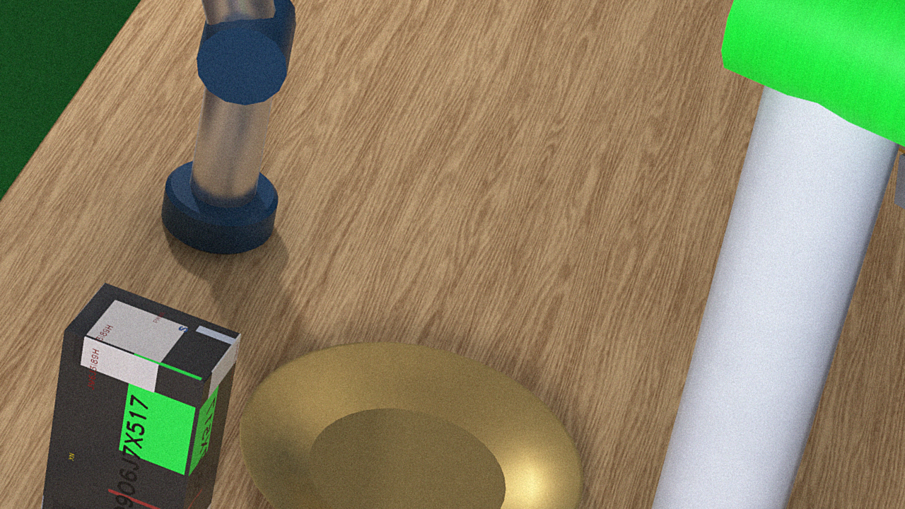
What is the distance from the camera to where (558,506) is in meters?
1.998

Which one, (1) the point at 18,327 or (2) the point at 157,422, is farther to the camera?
(1) the point at 18,327

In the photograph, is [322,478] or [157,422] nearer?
[157,422]

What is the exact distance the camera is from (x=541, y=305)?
2.223 metres

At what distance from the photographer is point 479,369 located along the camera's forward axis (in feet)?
6.901

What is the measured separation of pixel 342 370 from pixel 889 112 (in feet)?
2.523

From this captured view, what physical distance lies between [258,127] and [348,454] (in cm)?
28.6

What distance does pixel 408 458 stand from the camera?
2035 mm

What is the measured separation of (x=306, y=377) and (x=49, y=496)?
246 millimetres

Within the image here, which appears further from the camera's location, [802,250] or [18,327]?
[18,327]

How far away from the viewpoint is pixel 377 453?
2033mm

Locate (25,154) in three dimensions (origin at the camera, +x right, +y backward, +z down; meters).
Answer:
(-0.552, -3.589, -0.129)

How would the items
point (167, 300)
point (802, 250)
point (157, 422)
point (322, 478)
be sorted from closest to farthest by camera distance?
point (802, 250) → point (157, 422) → point (322, 478) → point (167, 300)

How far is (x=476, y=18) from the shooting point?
8.400ft

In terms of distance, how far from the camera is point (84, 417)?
6.079 feet

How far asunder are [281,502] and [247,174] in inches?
13.18

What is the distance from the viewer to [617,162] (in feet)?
7.906

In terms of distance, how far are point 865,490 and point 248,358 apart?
18.86 inches

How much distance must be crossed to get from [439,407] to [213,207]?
0.840ft

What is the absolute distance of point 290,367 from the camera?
2063mm

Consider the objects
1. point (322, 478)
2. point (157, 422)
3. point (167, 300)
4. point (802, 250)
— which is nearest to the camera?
point (802, 250)

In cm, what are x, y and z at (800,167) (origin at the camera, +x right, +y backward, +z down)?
(18.2, -145.3, -4.5)

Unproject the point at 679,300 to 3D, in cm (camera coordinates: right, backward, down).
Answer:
(18.5, -226.3, 3.8)
